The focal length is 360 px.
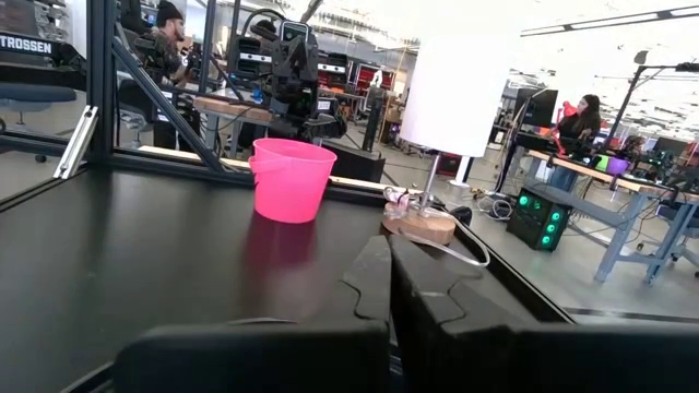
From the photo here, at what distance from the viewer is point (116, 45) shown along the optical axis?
63.8cm

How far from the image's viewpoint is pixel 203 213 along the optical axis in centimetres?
55.3

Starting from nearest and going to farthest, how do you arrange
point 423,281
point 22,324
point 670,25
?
point 423,281
point 22,324
point 670,25

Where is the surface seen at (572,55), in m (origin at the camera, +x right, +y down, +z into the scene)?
(2.839, -1.754, 4.421)

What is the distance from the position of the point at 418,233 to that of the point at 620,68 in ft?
16.044

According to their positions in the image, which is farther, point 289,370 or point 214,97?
point 214,97

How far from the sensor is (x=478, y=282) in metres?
0.538

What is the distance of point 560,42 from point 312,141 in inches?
198.85

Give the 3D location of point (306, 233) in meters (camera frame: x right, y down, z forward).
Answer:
(-0.066, 0.062, 0.570)

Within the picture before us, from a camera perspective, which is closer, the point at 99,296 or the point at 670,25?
the point at 99,296

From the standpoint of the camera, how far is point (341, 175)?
9.383 ft

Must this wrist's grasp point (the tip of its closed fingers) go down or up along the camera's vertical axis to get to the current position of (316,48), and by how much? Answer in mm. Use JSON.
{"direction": "up", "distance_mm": 249}

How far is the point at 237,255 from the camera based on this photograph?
0.457 metres

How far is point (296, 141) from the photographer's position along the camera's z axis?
2.305 ft

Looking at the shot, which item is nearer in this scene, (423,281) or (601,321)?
(423,281)

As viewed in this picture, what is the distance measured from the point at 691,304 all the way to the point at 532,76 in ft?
10.424

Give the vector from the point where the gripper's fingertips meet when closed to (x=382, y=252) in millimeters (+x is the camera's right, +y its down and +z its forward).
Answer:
(-2, -4, -20)

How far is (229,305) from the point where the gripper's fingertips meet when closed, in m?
0.299

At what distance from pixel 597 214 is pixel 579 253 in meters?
0.634

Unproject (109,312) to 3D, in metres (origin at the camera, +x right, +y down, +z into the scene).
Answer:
(-0.213, 0.106, 0.315)

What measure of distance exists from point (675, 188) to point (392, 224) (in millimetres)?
3068

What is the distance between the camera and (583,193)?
135.57 inches

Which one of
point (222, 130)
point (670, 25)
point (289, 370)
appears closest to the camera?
point (289, 370)

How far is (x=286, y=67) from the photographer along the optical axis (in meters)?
0.558

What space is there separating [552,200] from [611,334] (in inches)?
139.76

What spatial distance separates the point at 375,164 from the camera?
109.44 inches

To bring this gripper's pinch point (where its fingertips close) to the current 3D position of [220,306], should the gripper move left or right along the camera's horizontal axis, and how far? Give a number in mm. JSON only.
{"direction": "left", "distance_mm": 139}
